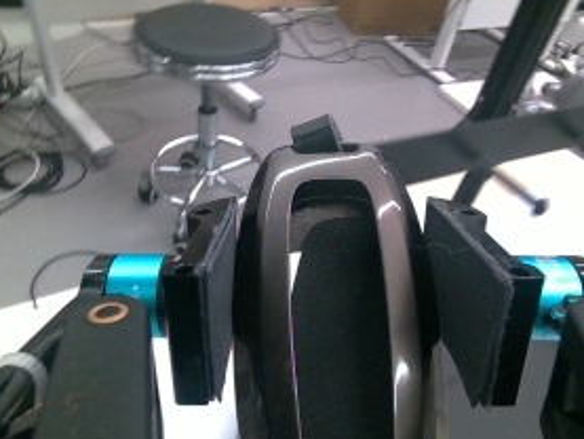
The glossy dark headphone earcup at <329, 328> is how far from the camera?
Maybe 0.091 m.
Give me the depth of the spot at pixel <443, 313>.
Roughly 0.092 m.
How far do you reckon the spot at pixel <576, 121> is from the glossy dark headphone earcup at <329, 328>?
I get 0.199 m.
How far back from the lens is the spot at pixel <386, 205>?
I'd estimate 0.098 m.
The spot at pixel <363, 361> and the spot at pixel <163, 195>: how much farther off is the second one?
By about 1.240 m.
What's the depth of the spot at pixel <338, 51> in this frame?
The depth is 2.214 m.
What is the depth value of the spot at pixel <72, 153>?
It's about 1.441 m away.
